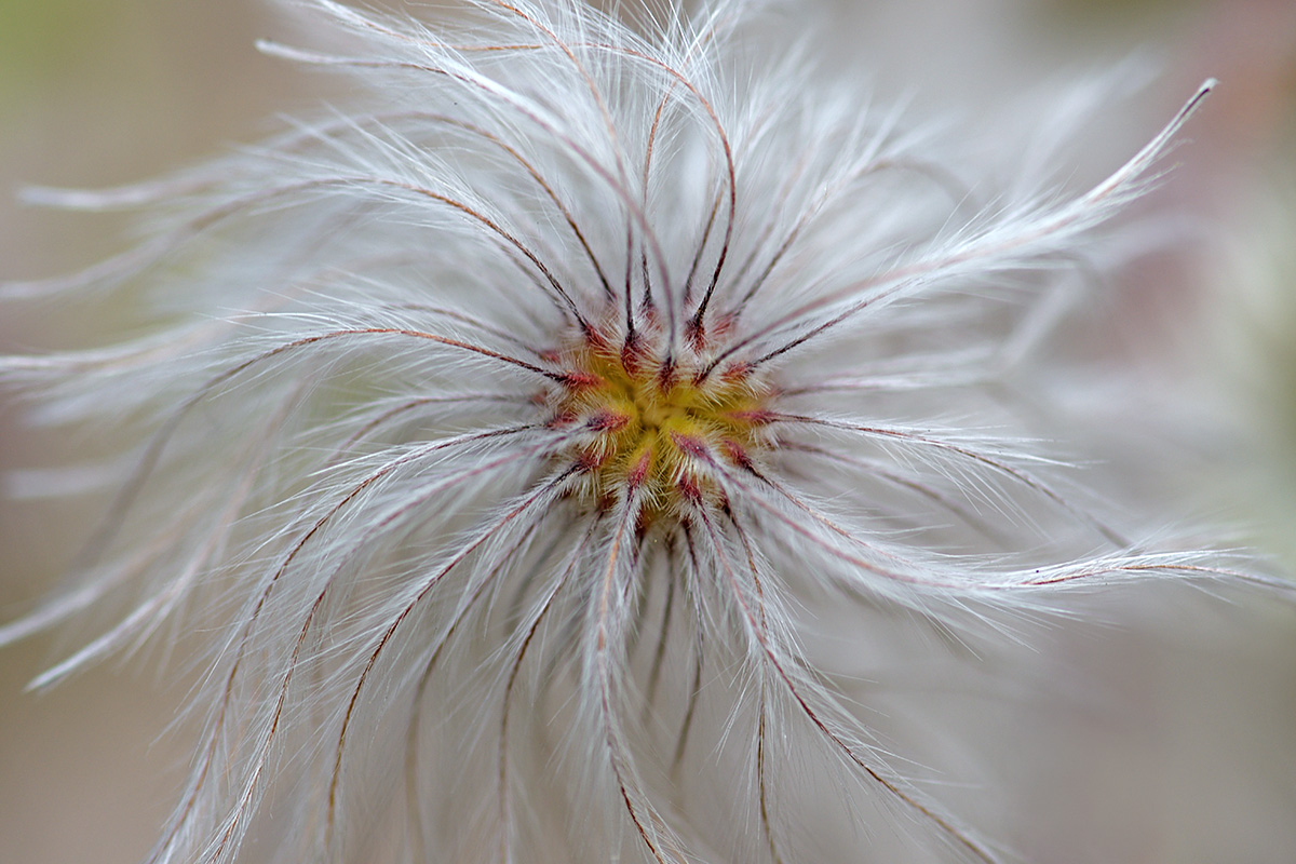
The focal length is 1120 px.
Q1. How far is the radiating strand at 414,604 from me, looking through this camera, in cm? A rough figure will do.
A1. 4

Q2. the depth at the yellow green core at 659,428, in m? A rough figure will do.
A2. 0.04

